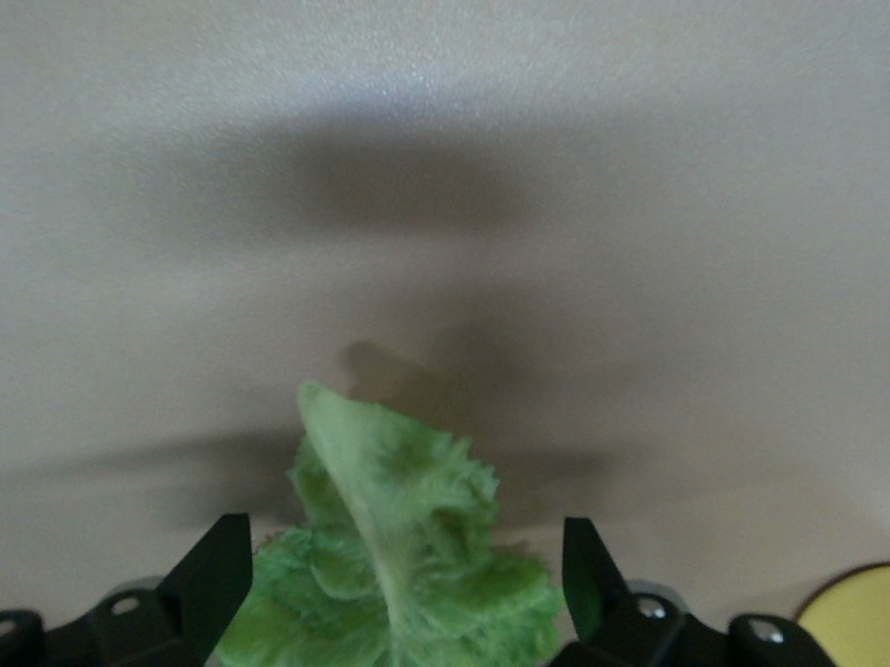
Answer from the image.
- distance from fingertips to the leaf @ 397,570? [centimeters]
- About 1.8 centimeters straight-line.
